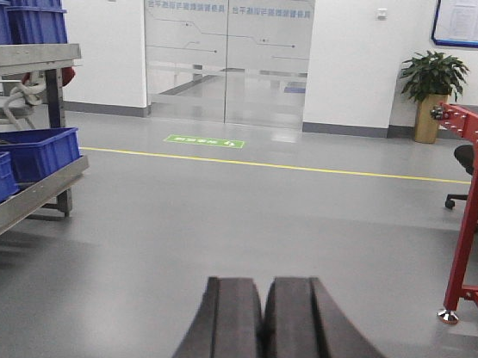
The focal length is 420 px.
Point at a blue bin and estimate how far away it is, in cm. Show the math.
Position in the image: (2, 184)
Edge pixels: (3, 152), (3, 200)
Span in the image = 200 - 152 = 48 px
True span ≈ 18.2 cm
Distance = focal length * true span / span in the image = 420 * 18.2 / 48 = 159.2 cm
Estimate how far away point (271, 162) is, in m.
3.57
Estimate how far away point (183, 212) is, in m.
2.49
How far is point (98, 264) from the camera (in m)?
1.89
